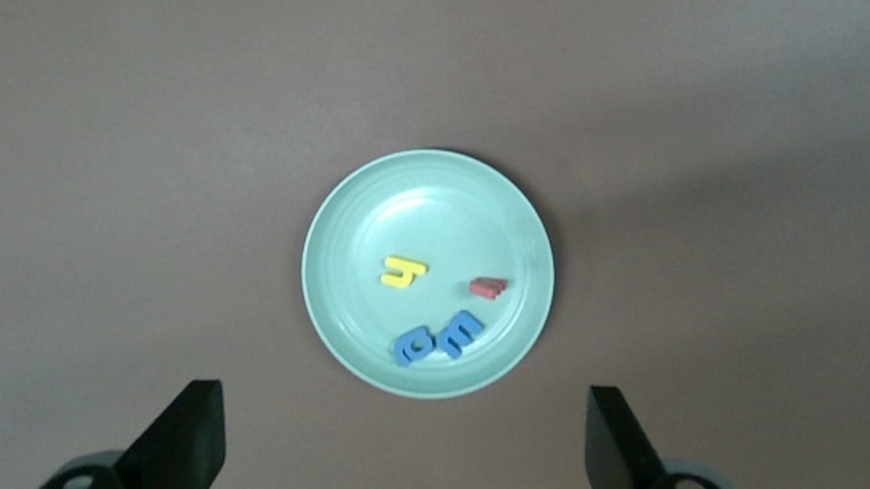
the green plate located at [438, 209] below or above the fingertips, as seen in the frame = Above.
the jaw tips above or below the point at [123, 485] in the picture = Above.
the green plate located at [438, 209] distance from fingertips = 0.34 metres.
